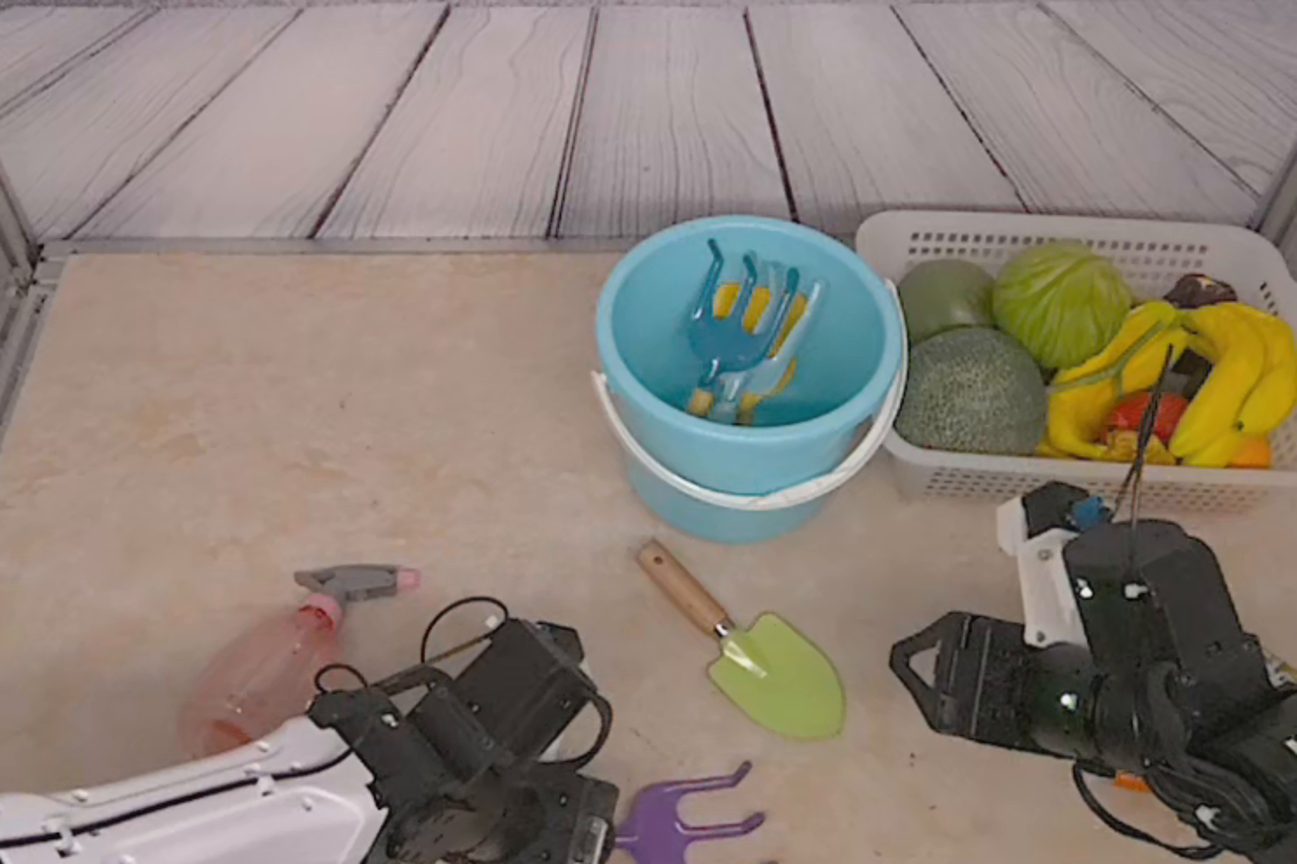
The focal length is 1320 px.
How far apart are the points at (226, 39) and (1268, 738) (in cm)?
90.7
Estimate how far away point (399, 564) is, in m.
1.009
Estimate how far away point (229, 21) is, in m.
1.090
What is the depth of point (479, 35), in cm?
110.2
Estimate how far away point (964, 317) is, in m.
1.070
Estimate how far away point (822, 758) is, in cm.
91.4
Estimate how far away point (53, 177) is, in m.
1.212
